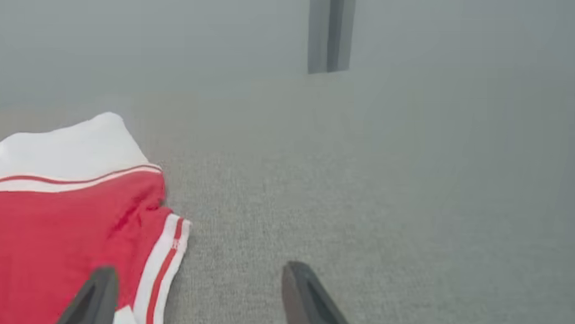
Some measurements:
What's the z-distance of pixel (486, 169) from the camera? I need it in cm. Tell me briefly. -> The range from the camera to pixel (486, 169) is 27.9 centimetres.
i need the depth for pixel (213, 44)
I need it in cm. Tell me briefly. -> The camera is separated from pixel (213, 44) by 67.0 centimetres.
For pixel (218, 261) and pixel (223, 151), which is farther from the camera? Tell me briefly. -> Looking at pixel (218, 261) and pixel (223, 151), the one further back is pixel (223, 151).
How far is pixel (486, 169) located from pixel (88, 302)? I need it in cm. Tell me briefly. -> Straight-line distance, pixel (486, 169) to pixel (88, 302): 25.6 centimetres.
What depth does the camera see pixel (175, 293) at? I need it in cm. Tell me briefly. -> Pixel (175, 293) sits 18.8 centimetres from the camera.
